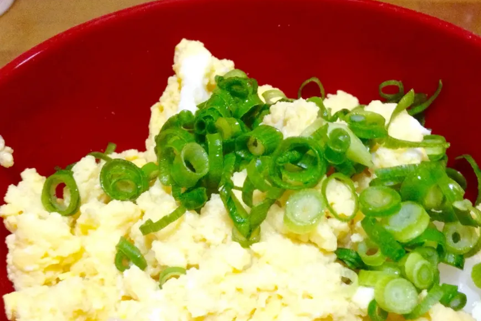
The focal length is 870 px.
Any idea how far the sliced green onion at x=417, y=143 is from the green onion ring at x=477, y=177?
20 mm
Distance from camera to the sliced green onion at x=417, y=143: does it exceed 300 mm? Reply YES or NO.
NO
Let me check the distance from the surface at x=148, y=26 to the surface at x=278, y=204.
63 mm
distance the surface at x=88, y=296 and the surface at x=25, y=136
48 mm
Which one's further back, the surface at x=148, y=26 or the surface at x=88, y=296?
the surface at x=148, y=26
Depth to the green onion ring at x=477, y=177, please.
216 mm
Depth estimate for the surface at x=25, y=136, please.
211 mm
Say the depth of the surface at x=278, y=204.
198 mm
